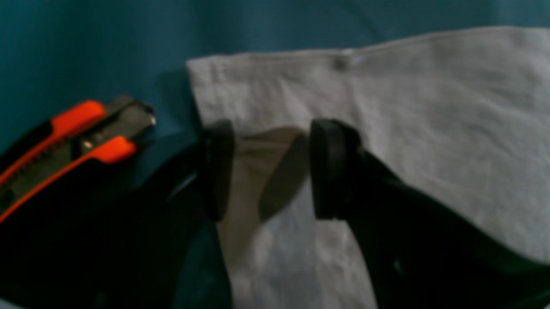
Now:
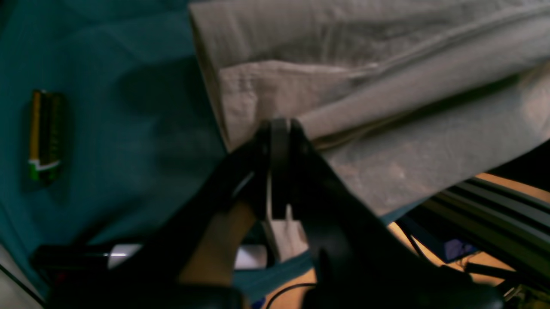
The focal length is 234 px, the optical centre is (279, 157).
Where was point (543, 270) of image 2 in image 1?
out of view
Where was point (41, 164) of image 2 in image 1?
out of view
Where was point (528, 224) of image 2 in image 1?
out of view
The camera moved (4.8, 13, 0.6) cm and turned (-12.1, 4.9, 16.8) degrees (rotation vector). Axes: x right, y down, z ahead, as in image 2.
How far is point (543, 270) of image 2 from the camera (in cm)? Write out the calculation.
Match in image 1: out of view, so can't triangulate
Depth ≈ 22.1 cm
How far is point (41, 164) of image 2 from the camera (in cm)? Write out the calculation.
Match in image 1: out of view, so can't triangulate
Depth ≈ 12.9 cm
